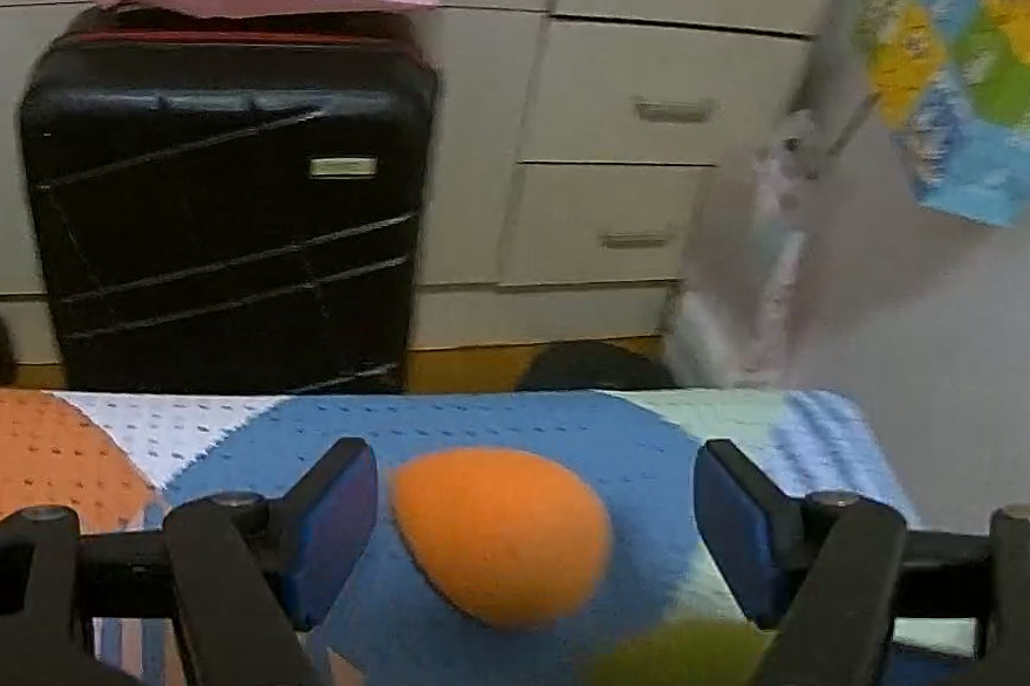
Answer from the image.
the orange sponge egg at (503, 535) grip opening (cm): 4.6
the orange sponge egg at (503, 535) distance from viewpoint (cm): 18.0
